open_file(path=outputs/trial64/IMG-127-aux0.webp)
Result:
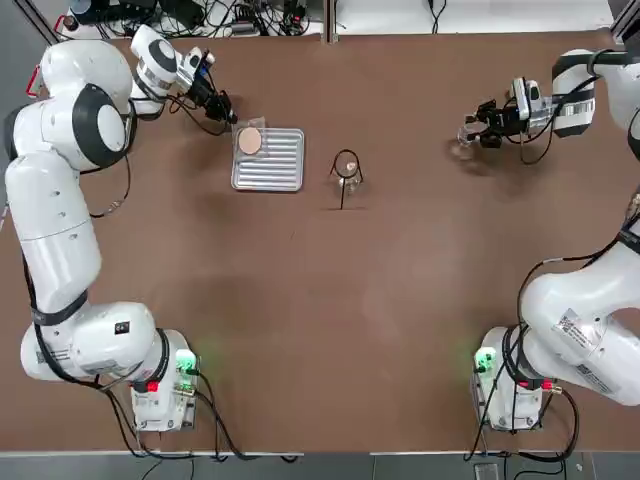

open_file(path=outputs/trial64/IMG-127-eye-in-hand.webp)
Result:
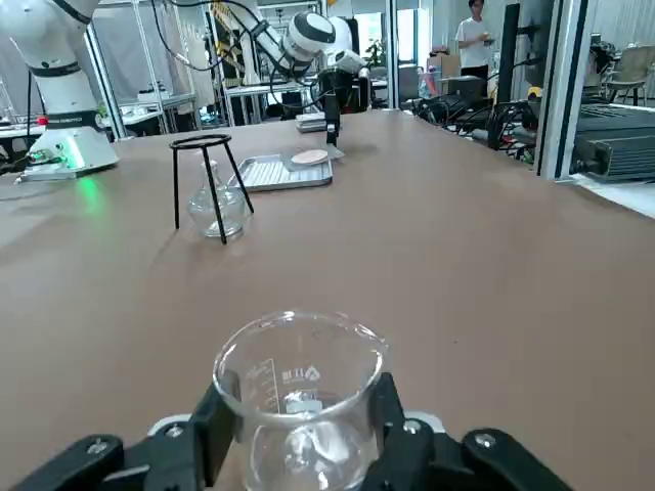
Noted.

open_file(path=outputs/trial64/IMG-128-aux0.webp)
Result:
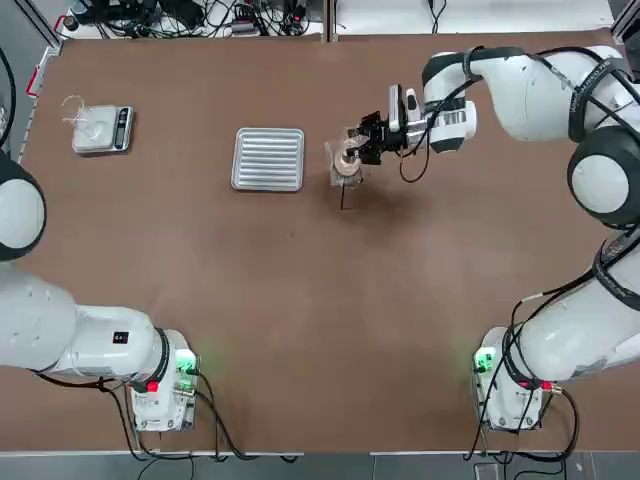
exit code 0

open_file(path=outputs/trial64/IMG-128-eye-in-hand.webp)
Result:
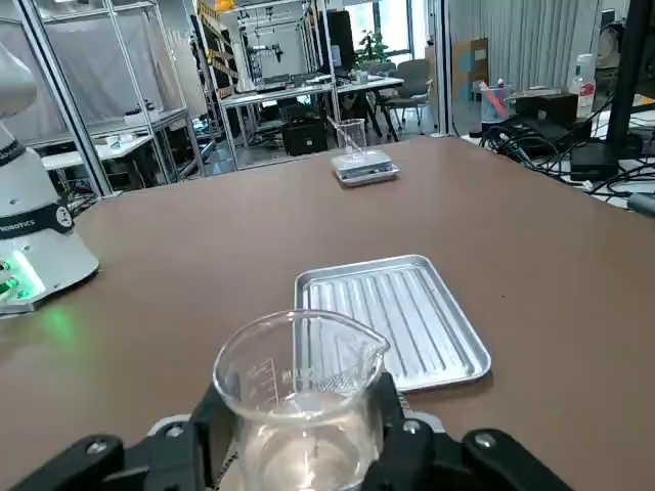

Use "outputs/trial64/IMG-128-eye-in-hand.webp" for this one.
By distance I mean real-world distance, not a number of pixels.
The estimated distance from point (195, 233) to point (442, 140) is 33 inches.
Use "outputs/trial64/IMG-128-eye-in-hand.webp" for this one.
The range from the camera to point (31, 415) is 17 inches.
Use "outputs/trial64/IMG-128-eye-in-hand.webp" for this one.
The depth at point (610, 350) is 15 inches.
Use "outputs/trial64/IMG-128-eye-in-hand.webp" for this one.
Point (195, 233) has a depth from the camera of 34 inches.
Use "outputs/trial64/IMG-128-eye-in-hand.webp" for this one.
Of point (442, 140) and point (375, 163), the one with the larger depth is point (442, 140).
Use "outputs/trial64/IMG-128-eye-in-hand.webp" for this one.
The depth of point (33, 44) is 43 inches.
